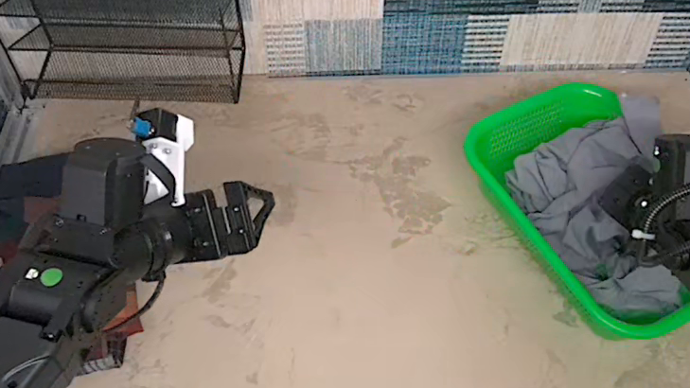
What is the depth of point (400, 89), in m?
1.229
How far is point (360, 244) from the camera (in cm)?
102.7
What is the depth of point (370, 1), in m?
1.159
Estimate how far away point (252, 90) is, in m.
1.230
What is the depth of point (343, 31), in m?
1.203
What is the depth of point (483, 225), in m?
1.053
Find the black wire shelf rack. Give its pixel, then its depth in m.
(155, 14), 1.168 m
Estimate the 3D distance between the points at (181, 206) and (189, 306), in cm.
35.1
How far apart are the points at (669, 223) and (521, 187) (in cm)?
30.6
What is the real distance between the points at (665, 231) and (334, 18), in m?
0.656
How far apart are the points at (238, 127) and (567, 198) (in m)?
0.522
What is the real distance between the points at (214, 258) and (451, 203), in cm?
49.7
